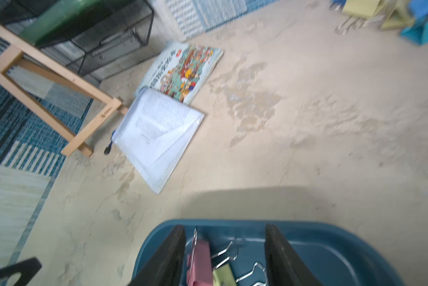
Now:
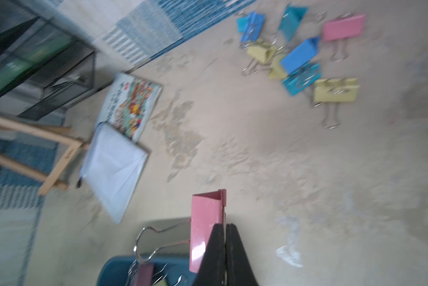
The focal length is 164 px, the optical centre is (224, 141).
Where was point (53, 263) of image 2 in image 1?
[61, 237]
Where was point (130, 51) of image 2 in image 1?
[188, 19]
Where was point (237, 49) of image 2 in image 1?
[325, 10]
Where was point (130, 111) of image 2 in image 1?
[182, 76]
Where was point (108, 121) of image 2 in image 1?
[152, 87]
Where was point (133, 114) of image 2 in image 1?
[185, 78]
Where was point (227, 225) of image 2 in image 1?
on the gripper
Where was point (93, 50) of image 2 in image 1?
[152, 12]
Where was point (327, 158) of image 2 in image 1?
out of view
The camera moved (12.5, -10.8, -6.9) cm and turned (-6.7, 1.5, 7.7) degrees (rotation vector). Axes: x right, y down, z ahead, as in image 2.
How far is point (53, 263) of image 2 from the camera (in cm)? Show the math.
Same point in image 1: (61, 237)
Lens distortion: small, but non-square pixels can throw off triangulation
Depth ≈ 45.9 cm
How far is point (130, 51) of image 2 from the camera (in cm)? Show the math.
Same point in image 1: (188, 19)
Lens distortion: small, but non-square pixels can throw off triangulation
Depth ≈ 49.8 cm
